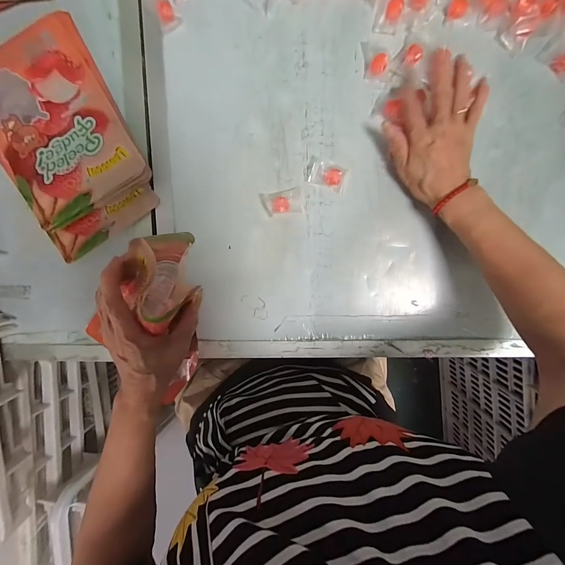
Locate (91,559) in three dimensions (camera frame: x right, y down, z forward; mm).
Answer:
(-186, 270, 283)

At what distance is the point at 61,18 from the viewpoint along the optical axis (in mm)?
369

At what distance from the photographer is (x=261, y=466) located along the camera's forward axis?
0.880ft

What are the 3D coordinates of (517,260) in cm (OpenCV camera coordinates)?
(23.9, -2.3, 29.6)

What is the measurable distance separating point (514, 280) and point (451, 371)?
3.071 ft

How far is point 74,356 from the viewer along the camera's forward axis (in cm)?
43.4

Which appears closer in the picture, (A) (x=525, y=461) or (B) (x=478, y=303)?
(A) (x=525, y=461)

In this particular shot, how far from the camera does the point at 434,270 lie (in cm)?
39.0

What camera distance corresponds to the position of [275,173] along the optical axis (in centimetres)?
38.4

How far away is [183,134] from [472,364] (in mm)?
1015

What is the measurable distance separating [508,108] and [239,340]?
461 mm

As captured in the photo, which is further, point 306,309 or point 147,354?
point 306,309

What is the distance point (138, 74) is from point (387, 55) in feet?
1.04

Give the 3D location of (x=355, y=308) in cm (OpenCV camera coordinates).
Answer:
(10.1, 3.6, 40.2)

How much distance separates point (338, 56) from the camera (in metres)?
0.37

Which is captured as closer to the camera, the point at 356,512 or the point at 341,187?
the point at 356,512

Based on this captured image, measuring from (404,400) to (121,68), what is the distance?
1229 millimetres

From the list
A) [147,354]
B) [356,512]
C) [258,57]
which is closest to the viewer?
[356,512]

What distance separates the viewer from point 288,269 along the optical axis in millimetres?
399

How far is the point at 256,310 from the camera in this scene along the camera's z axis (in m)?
0.41

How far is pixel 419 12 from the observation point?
0.35m

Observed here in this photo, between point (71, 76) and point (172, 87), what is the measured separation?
131 millimetres

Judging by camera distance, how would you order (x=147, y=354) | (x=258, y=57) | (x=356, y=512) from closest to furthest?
(x=356, y=512), (x=147, y=354), (x=258, y=57)
